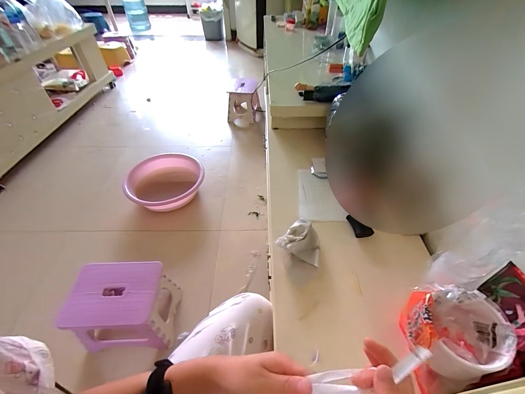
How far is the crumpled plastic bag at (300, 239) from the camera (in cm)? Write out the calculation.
Endpoints: (275, 241), (318, 265)
True size ≈ 12.3 cm
Size in the image = √((318 - 275)² + (265 - 241)²) = 49 px
Focal length ≈ 250 px
Distance = focal length × true size / size in the image = 250 × 12.3 / 49 = 62.8 cm
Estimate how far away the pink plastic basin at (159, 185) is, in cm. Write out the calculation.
Endpoints: (123, 182), (202, 182)
True size ≈ 36.0 cm
Size in the image = 202 - 123 = 79 px
Distance = focal length × true size / size in the image = 250 × 36.0 / 79 = 113.9 cm
